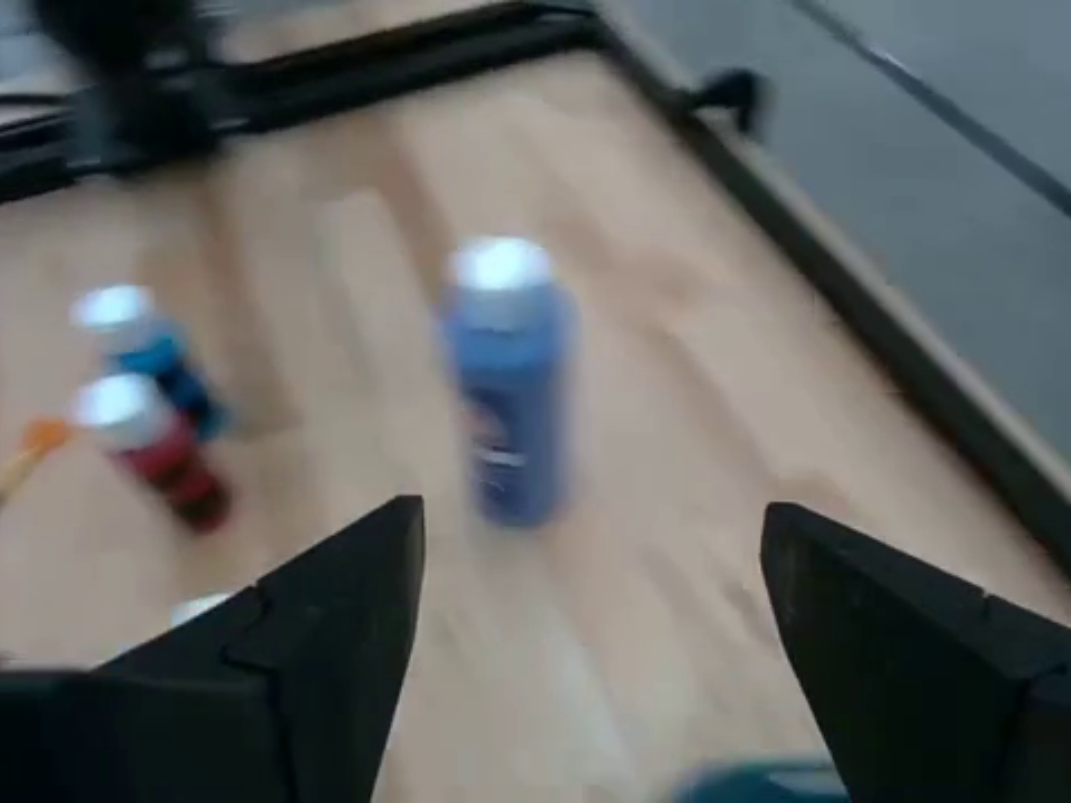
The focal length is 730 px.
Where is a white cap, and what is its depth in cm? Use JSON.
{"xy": [500, 264], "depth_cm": 25.1}
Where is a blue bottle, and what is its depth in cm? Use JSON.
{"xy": [507, 308], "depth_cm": 25.3}
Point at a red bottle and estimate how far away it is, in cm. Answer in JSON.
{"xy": [130, 415], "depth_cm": 30.1}
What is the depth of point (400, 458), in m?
0.40
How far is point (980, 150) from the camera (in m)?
1.91
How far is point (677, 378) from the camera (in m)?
0.42
